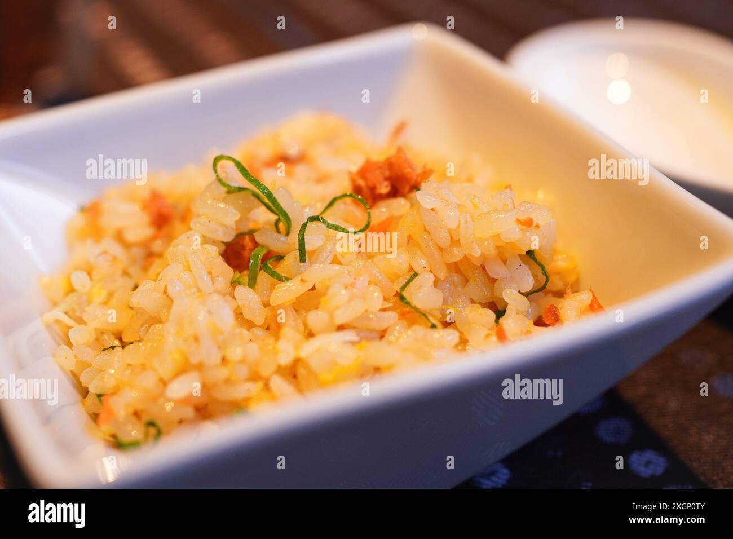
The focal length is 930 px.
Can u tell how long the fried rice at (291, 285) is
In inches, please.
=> 4.3 inches.
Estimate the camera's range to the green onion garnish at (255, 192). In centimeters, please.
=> 20.4 centimeters.
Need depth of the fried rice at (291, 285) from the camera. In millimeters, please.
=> 190 millimeters.
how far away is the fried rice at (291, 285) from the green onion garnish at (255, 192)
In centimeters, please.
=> 2.6 centimeters.
